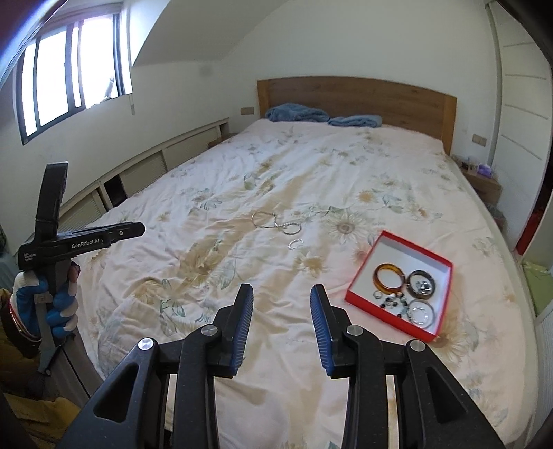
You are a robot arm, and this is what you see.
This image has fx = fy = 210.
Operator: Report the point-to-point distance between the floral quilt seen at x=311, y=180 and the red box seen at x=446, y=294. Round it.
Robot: 61 cm
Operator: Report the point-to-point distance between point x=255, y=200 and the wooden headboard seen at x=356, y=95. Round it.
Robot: 151 cm
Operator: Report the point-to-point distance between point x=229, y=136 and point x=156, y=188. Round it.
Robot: 150 cm
